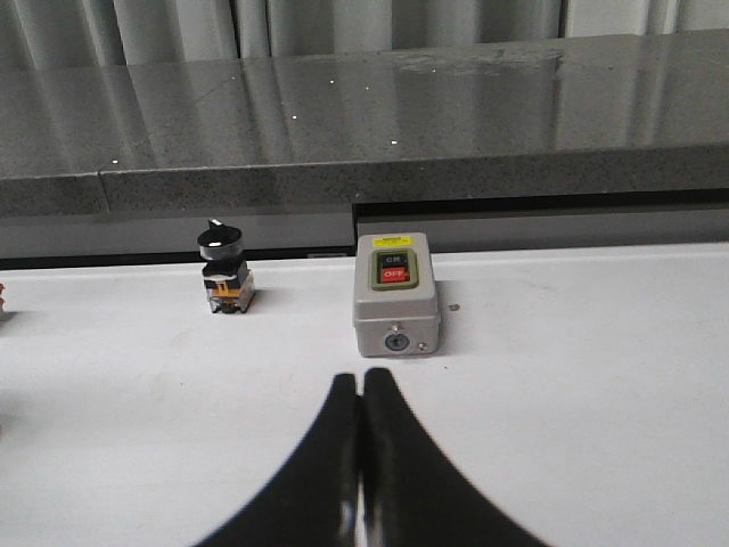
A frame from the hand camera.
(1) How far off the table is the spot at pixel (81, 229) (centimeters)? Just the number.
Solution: 3.8
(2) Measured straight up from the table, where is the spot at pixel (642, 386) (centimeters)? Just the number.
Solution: 0.0
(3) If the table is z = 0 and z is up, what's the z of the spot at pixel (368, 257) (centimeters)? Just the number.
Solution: 5.1
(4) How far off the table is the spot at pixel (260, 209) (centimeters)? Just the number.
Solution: 5.4
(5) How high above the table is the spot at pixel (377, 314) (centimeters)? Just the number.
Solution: 3.9
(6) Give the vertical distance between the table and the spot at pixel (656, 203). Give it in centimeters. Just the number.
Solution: 3.5
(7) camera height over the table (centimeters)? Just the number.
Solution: 25.2
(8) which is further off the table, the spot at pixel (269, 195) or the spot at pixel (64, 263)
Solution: spot at pixel (269, 195)
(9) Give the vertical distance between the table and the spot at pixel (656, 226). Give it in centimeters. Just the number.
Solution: 1.6
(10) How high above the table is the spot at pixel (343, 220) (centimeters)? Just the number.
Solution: 3.4
